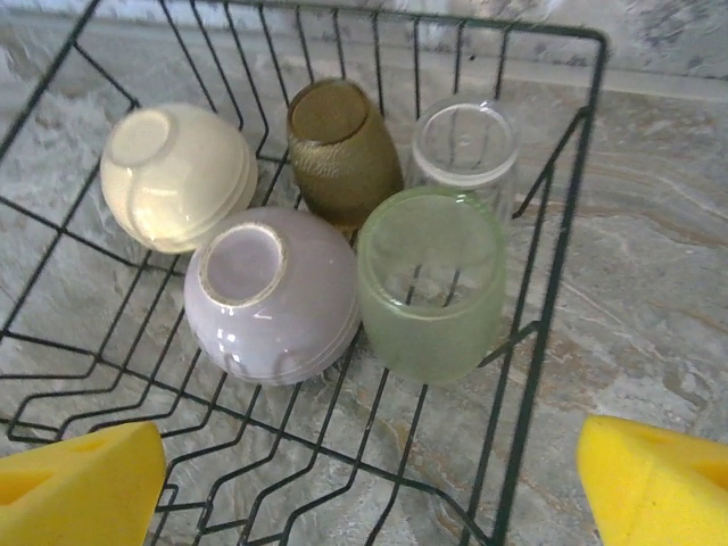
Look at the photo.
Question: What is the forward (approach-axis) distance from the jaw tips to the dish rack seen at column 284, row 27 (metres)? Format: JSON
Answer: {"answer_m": 0.427}

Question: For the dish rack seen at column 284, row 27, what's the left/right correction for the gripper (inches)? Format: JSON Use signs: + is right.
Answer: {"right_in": -3.1}

